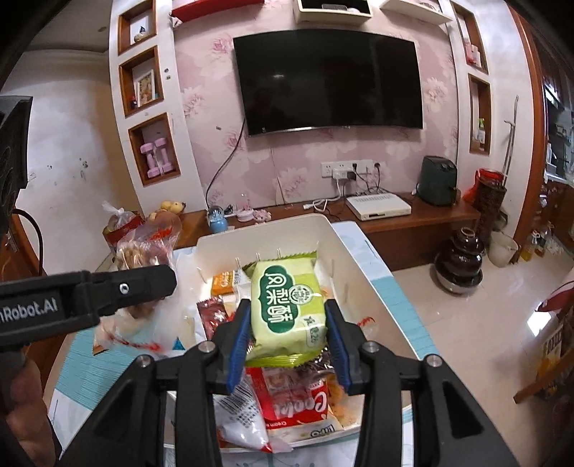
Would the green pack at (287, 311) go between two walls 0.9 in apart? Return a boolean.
false
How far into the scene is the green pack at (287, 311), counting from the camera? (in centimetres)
The green pack at (287, 311) sits about 11.1 cm away.
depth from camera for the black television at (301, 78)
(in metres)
It's 0.912 m away.
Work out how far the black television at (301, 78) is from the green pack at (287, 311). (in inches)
Straight line: 48.5 in.
